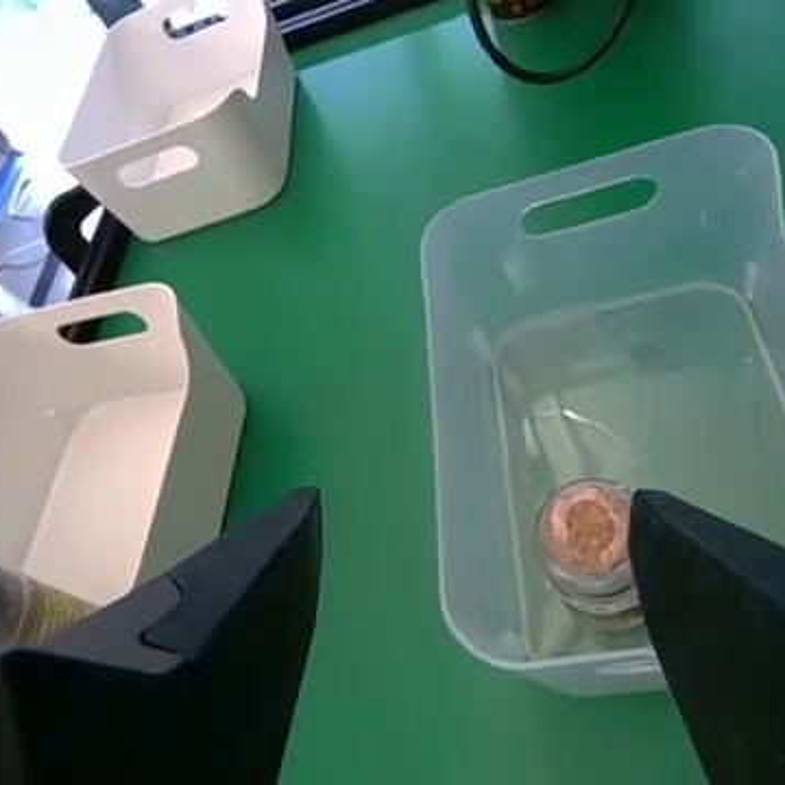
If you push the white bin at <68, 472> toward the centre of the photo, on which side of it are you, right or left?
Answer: Left
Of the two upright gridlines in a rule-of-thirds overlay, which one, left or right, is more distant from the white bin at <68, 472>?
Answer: Right
